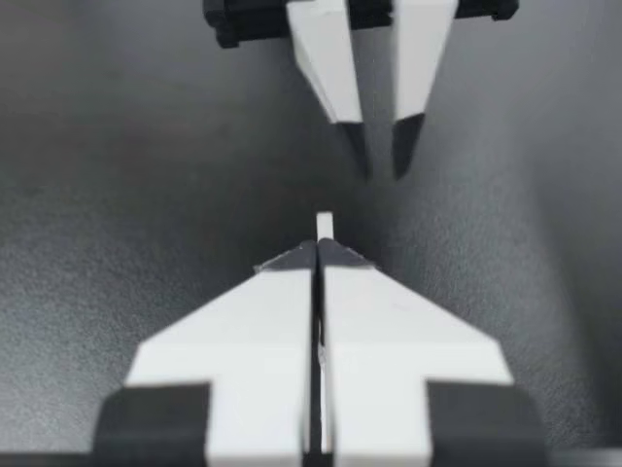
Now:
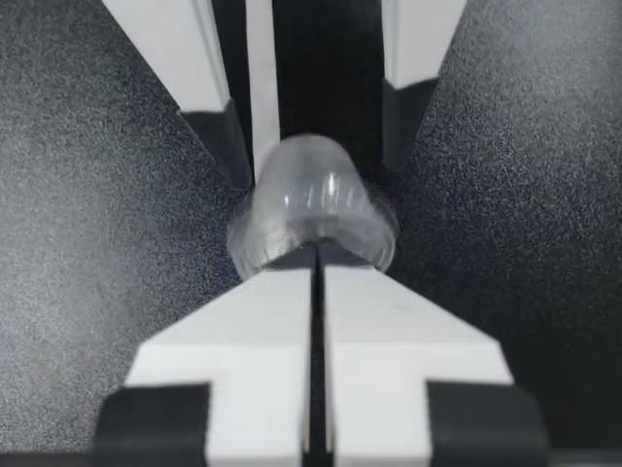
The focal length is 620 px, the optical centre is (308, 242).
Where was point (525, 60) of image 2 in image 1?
[493, 274]
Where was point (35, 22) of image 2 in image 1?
[193, 236]
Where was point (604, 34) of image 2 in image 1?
[541, 262]
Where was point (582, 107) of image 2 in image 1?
[529, 302]
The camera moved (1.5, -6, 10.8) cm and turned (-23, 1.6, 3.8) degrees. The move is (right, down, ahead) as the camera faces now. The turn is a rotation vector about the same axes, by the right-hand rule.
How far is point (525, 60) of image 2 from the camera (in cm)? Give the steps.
Same point in image 1: (493, 274)
Lens distortion: small
Without the rotation = (493, 274) rotated by (23, -1.6, -3.8) degrees = (479, 4)
Shift in y = 4 - 60 = -56 px
Pixels from centre = 4 - 242 = -238 px
Depth = (focal length * move down - pixels from centre * move ahead) / shift = (620 * (-6) - (-238) * 10.8) / (-56) = (-3720 - (-2570.4)) / (-56) = -1149.6 / (-56) = 20.5 cm
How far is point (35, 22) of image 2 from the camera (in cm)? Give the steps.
Same point in image 1: (193, 236)
Lens distortion: small
Without the rotation = (193, 236) rotated by (23, -1.6, -3.8) degrees = (155, -19)
Shift in x = 155 - 35 = 120 px
Pixels from centre = 155 - 308 = -153 px
Depth = (focal length * move right - pixels from centre * move ahead) / shift = (620 * 1.5 - (-153) * 10.8) / 120 = (930 - (-1652.4)) / 120 = 2582.4 / 120 = 21.5 cm
